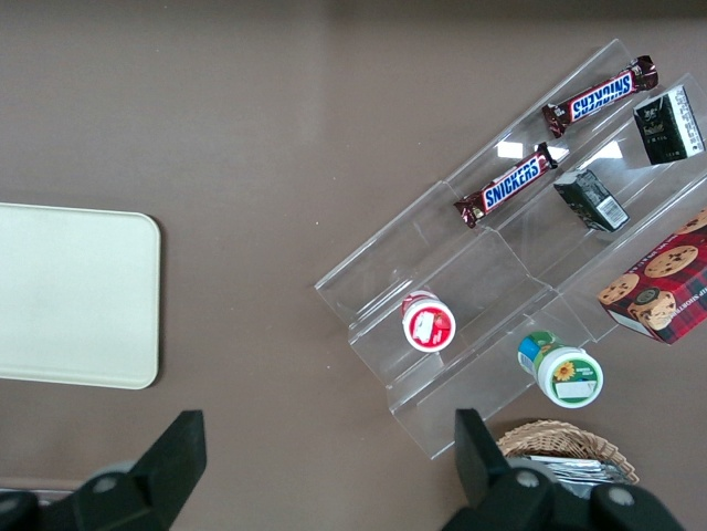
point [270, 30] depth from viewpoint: 0.578 m.
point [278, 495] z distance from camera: 0.662 m.
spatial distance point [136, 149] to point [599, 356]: 0.696 m.
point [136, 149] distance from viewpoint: 0.608 m.
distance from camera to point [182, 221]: 0.616 m.
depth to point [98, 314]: 0.637 m.
